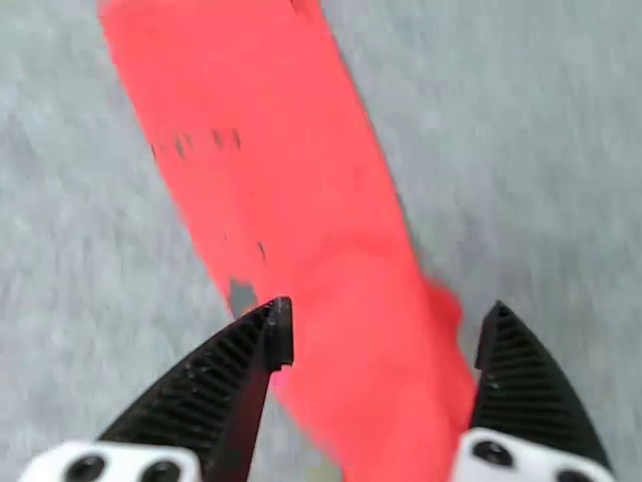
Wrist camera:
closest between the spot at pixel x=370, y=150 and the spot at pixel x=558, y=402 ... the spot at pixel x=558, y=402
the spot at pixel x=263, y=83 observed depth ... 29.7 centimetres
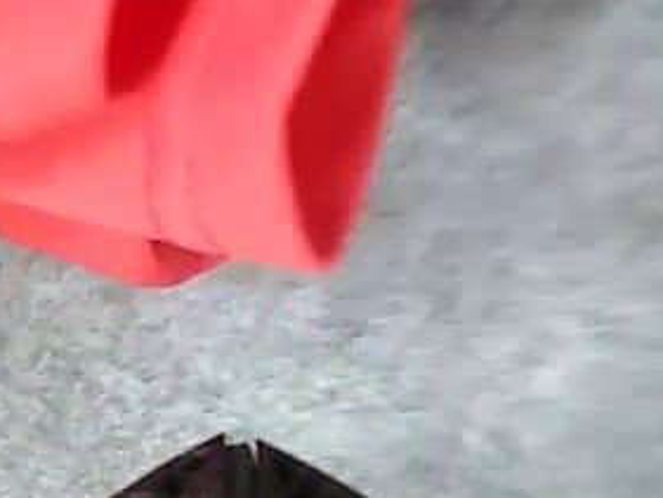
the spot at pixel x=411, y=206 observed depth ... 15.9 centimetres
